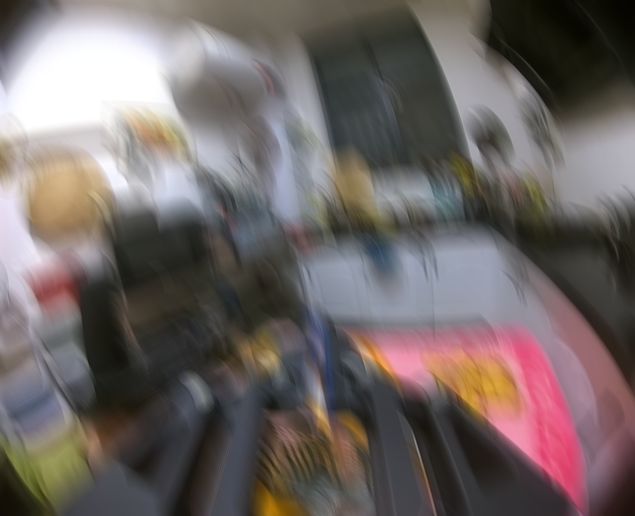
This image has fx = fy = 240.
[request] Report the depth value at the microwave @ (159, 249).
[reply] 0.79 m
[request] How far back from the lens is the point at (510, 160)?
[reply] 1.23 m
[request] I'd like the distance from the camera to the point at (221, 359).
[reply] 1.19 m
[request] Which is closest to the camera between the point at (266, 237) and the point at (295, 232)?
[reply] the point at (266, 237)
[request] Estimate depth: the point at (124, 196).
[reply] 0.70 m
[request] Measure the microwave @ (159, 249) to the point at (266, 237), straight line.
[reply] 0.76 m
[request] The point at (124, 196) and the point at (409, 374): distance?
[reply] 1.09 m
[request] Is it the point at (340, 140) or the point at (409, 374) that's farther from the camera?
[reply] the point at (340, 140)
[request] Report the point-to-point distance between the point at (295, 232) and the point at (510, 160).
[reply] 1.79 m
